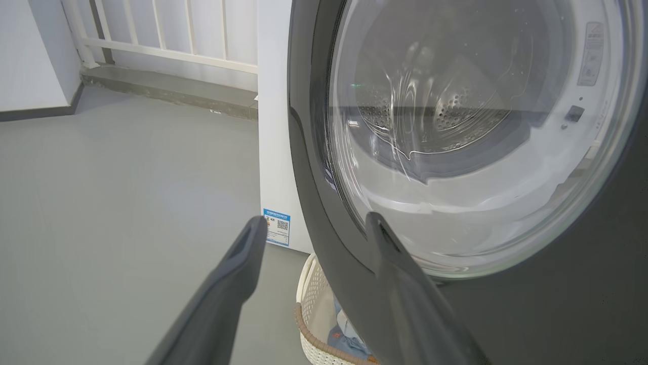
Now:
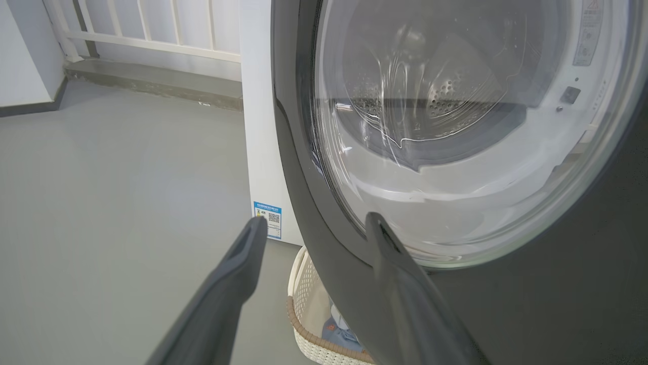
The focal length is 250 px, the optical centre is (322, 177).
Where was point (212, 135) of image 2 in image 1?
[222, 142]
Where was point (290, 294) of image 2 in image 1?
[299, 300]
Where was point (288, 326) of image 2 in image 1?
[295, 333]
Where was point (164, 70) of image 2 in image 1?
[177, 78]
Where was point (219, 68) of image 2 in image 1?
[231, 77]
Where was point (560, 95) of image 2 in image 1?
[565, 113]
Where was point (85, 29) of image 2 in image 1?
[102, 37]
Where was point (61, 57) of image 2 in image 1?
[78, 63]
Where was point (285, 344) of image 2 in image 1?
[291, 351]
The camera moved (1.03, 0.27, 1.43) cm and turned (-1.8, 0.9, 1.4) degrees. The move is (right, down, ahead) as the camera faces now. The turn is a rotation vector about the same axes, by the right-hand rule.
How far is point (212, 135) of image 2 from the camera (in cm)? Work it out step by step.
Match in image 1: (222, 142)
Lens distortion: small
Corrected for the turn = (222, 142) rotated by (1.8, -0.9, -1.4) degrees = (216, 136)
Parallax in x = 216 - 212 = 4 px, too small to triangulate
Depth by eye: about 99.1 cm
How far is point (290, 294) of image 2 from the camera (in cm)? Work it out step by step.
Match in image 1: (299, 300)
Lens distortion: small
Corrected for the turn = (299, 300) rotated by (1.8, -0.9, -1.4) degrees = (298, 291)
Parallax in x = 298 - 290 = 8 px, too small to triangulate
Depth by eye: about 38.4 cm
